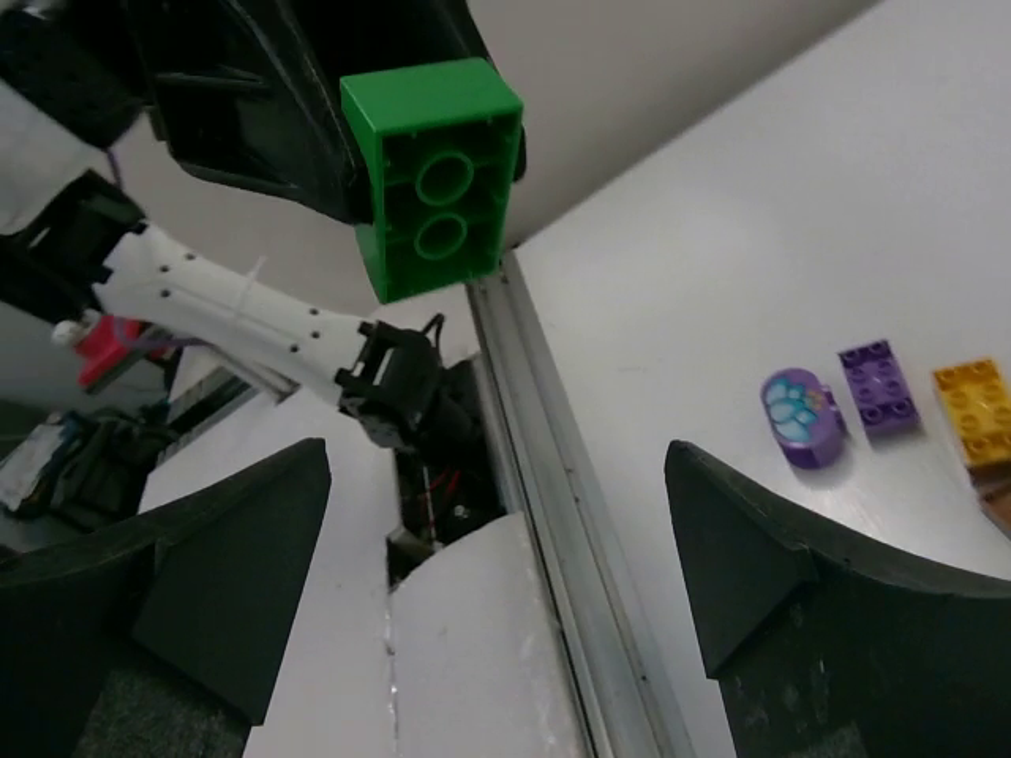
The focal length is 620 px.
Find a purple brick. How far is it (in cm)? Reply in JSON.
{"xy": [875, 379], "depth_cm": 39.5}
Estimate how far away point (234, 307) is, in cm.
47.2
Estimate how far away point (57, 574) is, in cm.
6.9
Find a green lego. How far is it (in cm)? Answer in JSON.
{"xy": [436, 127], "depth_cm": 11.7}
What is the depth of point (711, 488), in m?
0.114
